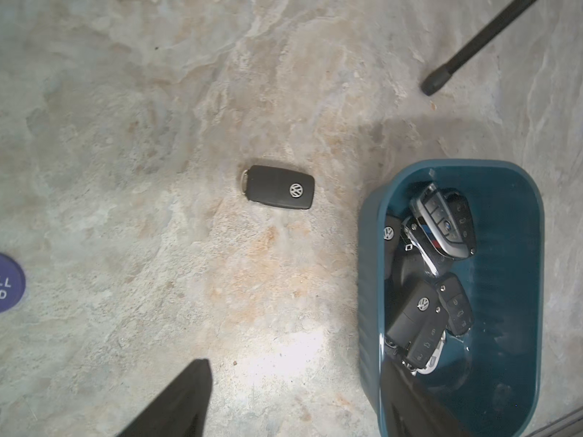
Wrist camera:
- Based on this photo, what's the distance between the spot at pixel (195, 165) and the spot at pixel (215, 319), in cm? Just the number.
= 13.5
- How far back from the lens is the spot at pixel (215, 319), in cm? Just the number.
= 22.9
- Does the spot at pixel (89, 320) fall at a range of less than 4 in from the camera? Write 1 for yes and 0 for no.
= 0
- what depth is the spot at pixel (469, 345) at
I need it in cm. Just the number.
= 27.6
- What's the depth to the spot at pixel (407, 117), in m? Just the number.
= 0.259
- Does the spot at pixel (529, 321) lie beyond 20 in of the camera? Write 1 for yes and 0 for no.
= 0
